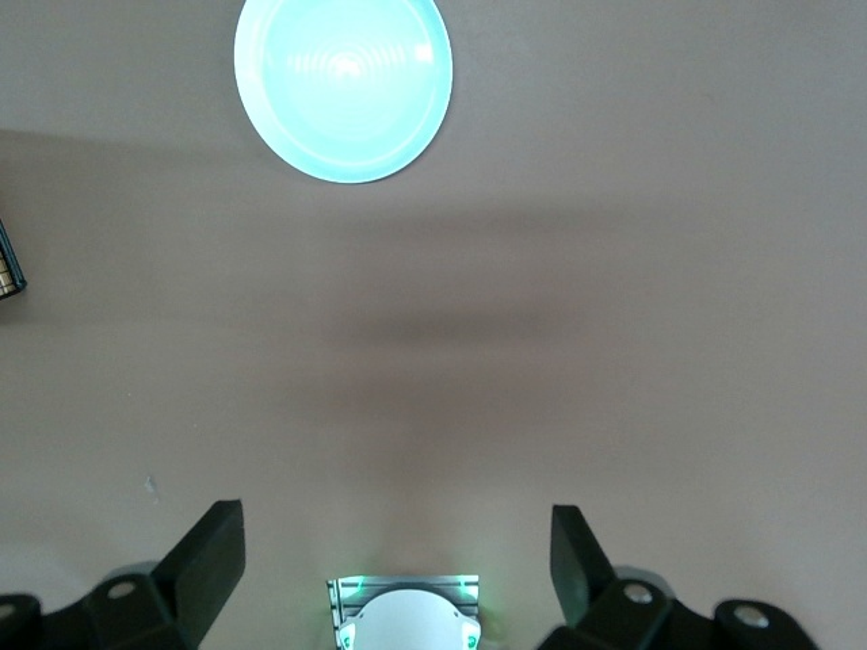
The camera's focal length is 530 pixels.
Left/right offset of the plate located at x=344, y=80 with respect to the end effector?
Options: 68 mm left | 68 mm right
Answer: 68 mm left
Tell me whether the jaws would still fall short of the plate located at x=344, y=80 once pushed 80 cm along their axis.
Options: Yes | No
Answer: No
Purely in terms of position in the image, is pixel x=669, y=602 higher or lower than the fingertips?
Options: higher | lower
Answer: lower
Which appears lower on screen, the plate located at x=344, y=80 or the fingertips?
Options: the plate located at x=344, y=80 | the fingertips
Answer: the fingertips
